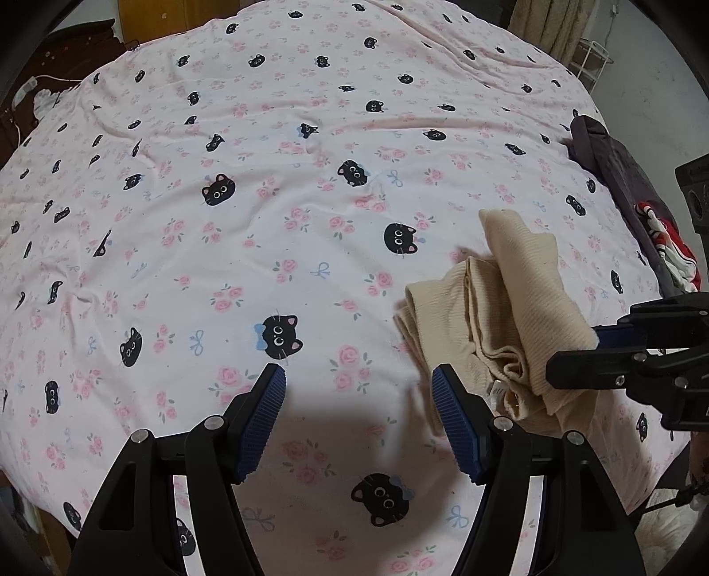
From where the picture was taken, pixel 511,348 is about 14.7 centimetres away.
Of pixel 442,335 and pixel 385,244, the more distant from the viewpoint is pixel 385,244.
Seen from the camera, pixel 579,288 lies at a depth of 20.3 centimetres.
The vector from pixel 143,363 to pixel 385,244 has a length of 20.6 centimetres.
